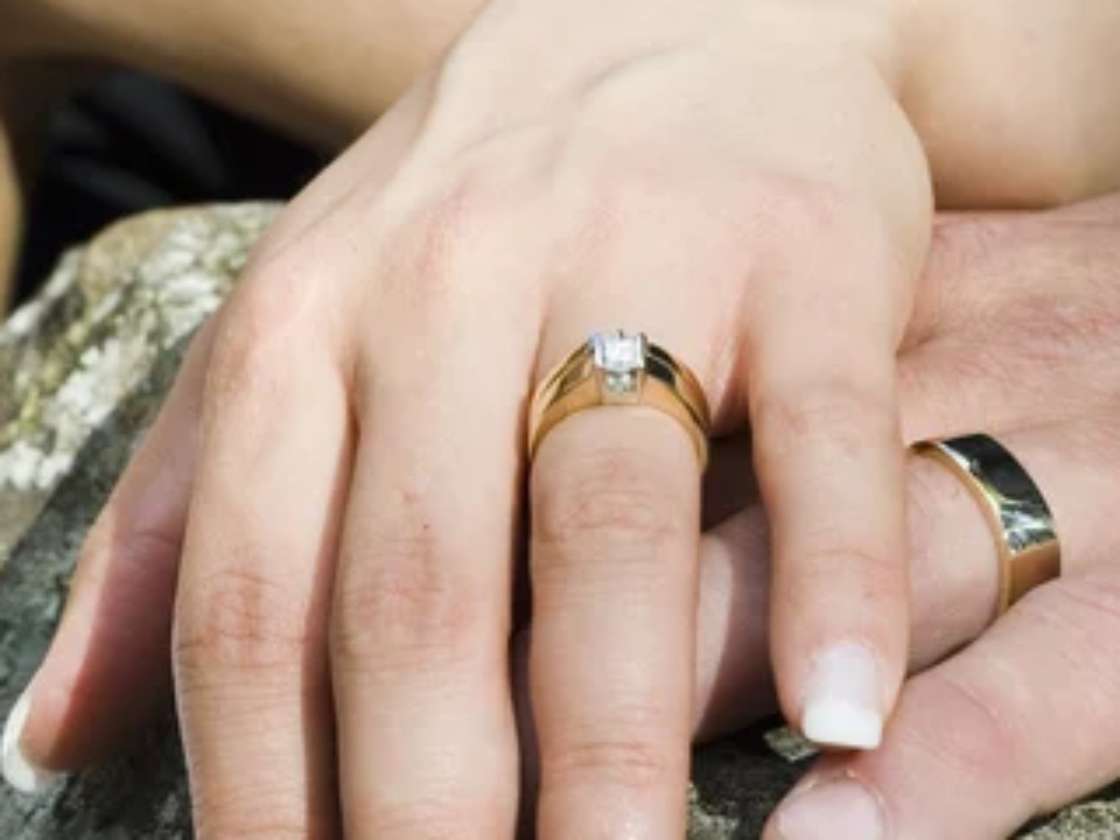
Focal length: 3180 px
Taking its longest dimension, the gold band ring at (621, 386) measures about 2 cm.
